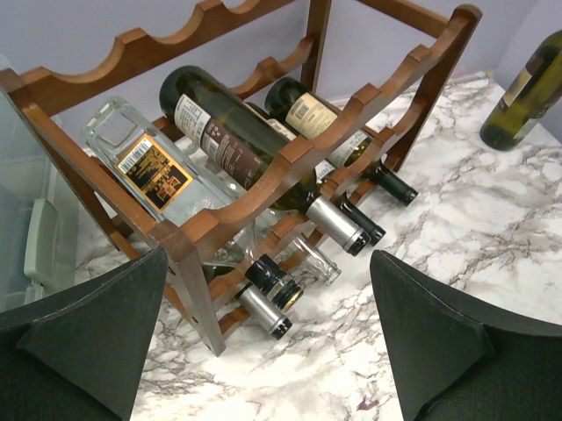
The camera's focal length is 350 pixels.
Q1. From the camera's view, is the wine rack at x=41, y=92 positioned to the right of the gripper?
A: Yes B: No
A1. B: No

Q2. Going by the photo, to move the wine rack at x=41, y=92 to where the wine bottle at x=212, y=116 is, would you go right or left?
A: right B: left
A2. A: right

